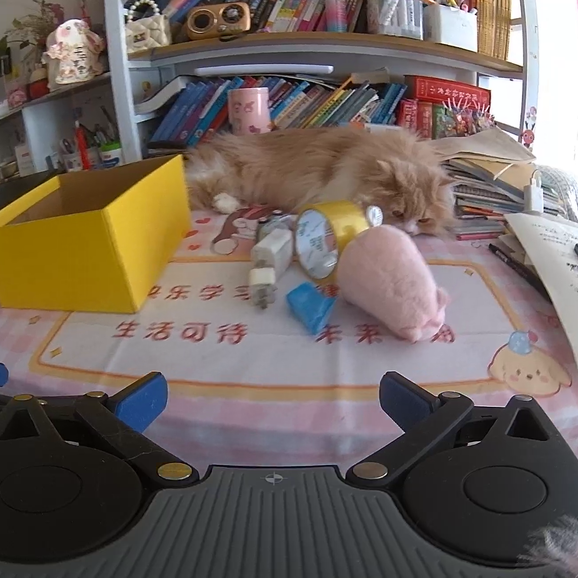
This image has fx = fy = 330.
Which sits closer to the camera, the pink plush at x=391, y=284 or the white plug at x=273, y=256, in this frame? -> the pink plush
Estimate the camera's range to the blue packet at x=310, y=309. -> 29.3 centimeters
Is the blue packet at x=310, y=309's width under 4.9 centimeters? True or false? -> true
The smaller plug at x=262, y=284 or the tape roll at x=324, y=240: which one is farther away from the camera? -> the tape roll
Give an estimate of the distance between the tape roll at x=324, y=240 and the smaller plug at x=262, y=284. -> 11.4 centimeters
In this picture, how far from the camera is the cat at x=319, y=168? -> 50.3 centimeters
